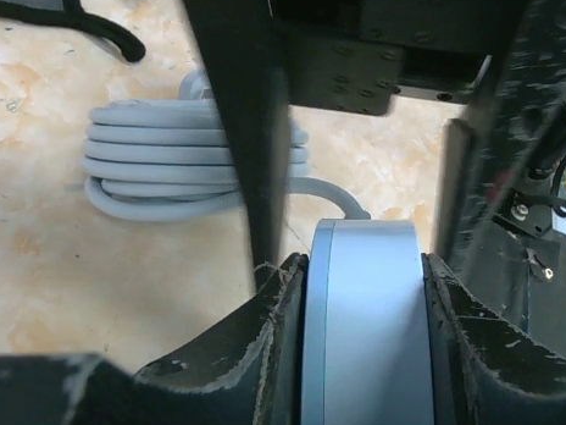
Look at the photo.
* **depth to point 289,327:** 10.4 centimeters
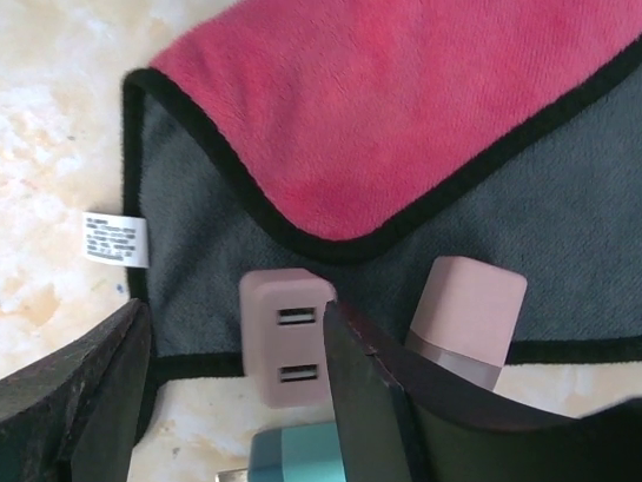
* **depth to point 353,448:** 11.2 centimeters
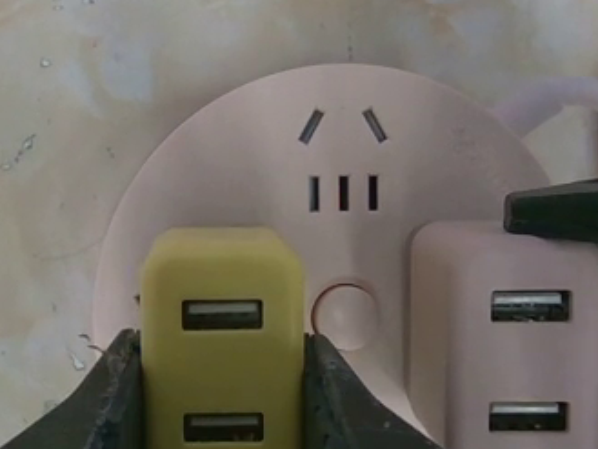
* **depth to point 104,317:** 16.2 centimeters
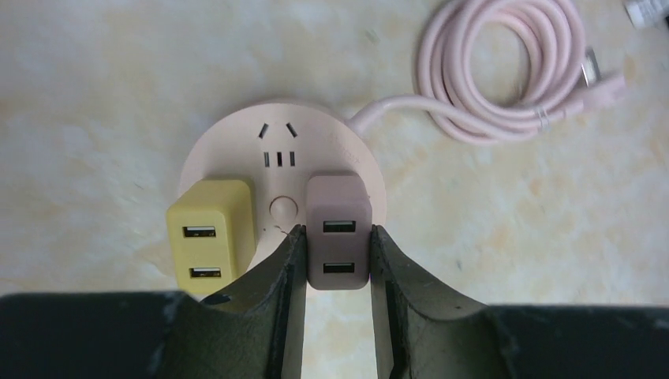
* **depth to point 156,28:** 17.6 centimeters
